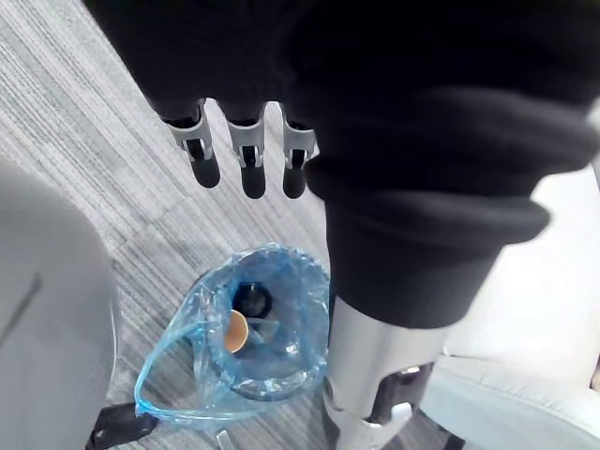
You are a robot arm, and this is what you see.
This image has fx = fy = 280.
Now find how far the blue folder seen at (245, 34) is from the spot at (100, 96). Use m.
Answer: can't see any blue folder
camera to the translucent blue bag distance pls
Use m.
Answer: about 0.567 metres
